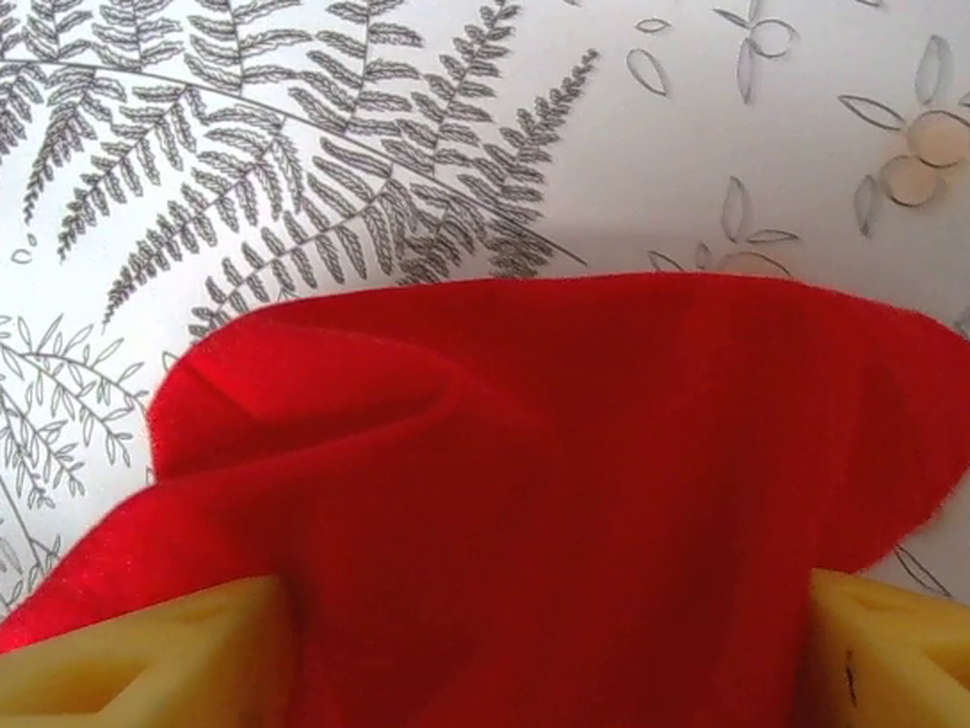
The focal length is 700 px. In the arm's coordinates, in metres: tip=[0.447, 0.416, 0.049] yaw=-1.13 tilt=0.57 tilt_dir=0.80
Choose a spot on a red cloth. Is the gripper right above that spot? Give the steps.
Red cloth: pixel (545, 508)
Going straight down, the gripper lands at: (537, 604)
Error right in the picture ≈ 0.002 m
Error up in the picture ≈ 0.013 m
Picture right, in the arm's axes = (cos(yaw), sin(yaw)) = (cos(-1.13), sin(-1.13)) = (0.427, -0.904)
Picture up, in the arm's axes = (-sin(yaw), cos(yaw)) = (0.904, 0.427)
Move = error right × picture right + error up × picture up = 0.002 × (0.427, -0.904) + 0.013 × (0.904, 0.427) = (0.013, 0.004) m
New position = tip + move = (0.447, 0.416) + (0.013, 0.004) = (0.460, 0.420) m
Distance to move = √(0.013² + 0.004²) = 0.014 m
Lined up (within 0.02 m)? 0.014 < 0.02, so yes
